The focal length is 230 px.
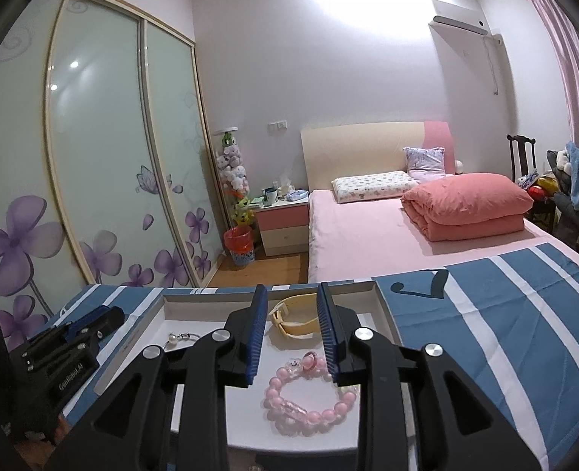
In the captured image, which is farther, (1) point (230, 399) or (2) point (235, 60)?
(2) point (235, 60)

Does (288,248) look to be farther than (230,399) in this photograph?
Yes

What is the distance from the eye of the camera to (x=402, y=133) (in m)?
1.792

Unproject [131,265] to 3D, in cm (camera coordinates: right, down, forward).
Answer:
(-86.0, 16.7, 105.7)

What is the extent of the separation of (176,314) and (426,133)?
229.7cm

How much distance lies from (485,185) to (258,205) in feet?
5.533

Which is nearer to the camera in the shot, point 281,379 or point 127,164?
point 281,379

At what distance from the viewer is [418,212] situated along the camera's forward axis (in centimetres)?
114.6

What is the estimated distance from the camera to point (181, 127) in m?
1.599

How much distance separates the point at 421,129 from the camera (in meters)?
1.749

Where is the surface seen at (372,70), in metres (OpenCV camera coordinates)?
(0.760, -1.516, 1.660)

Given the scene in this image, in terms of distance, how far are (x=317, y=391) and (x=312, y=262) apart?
876 mm

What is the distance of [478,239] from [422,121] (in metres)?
1.455

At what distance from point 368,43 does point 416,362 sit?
2.468 m

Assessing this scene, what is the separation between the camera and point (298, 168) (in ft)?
6.877

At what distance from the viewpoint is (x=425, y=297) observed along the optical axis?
0.273 meters

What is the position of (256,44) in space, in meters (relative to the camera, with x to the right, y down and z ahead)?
(-0.322, -1.815, 1.660)

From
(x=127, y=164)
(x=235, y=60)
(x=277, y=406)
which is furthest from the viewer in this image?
(x=235, y=60)

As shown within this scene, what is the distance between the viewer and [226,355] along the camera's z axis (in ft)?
0.222

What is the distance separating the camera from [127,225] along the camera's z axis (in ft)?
3.467

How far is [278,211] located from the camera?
1.907m

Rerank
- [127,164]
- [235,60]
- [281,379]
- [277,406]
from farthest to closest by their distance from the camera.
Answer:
[235,60] → [127,164] → [281,379] → [277,406]

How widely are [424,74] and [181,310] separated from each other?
8.412 feet
